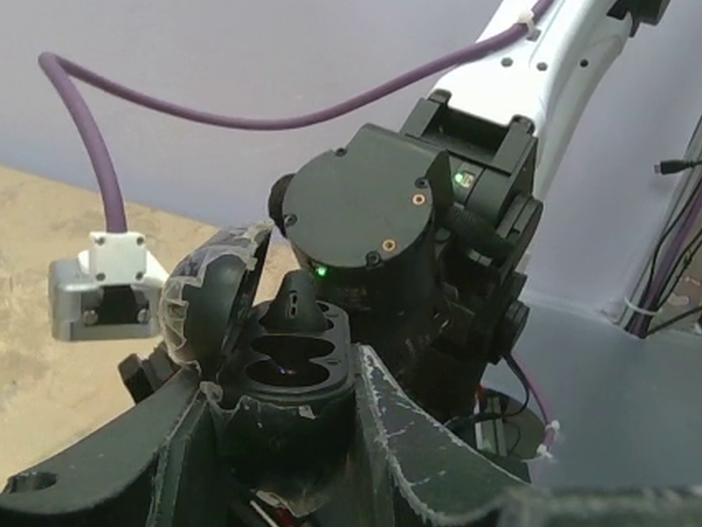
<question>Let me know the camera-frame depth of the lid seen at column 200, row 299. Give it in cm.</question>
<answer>11.0 cm.</answer>
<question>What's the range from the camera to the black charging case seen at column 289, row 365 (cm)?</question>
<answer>12.7 cm.</answer>
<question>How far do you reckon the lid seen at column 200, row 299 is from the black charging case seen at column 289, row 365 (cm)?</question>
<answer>2.6 cm.</answer>
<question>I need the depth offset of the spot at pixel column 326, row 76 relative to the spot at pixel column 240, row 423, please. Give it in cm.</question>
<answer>63.0 cm.</answer>
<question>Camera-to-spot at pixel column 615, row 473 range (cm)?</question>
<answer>53.5 cm.</answer>
